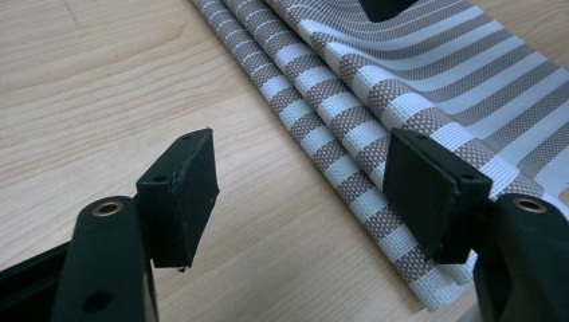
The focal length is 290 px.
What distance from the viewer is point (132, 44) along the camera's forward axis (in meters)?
0.21

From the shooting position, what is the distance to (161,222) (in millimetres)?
67

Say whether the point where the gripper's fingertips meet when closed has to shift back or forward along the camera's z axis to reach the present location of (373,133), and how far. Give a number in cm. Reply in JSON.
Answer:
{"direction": "forward", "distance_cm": 4.4}

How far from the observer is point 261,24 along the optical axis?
18.9cm

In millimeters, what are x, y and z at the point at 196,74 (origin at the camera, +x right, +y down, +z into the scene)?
(-62, -61, 205)

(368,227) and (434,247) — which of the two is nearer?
(434,247)

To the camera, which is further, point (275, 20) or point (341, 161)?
point (275, 20)

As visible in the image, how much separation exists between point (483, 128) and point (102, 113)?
9.99 inches

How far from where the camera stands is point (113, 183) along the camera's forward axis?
160 mm

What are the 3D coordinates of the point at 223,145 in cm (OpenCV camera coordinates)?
(-3.8, -1.0, 17.9)

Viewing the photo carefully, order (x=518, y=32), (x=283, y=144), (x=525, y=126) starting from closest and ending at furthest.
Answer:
(x=283, y=144), (x=525, y=126), (x=518, y=32)

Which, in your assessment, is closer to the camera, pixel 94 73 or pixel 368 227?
pixel 368 227

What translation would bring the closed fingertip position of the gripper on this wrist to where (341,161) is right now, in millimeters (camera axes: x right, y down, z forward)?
(27, 5, 54)

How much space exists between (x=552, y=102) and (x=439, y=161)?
0.23m

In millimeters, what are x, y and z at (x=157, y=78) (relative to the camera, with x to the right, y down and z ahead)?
(-87, -57, 200)

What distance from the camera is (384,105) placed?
0.15m

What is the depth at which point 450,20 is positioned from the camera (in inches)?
10.33

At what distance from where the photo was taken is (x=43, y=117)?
17.5 centimetres

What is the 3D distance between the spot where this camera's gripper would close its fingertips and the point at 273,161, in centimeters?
7.0

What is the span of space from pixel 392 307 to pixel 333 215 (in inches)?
2.11

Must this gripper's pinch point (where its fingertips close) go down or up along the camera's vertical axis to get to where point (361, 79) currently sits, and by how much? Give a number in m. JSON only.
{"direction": "up", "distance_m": 0.038}

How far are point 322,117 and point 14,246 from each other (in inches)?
6.58

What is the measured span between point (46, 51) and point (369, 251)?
249 mm

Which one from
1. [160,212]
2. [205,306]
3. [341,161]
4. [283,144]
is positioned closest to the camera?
[160,212]

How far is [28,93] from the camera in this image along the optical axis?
7.20 inches

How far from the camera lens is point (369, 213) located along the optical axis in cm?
15.0

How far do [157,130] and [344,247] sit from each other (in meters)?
0.13
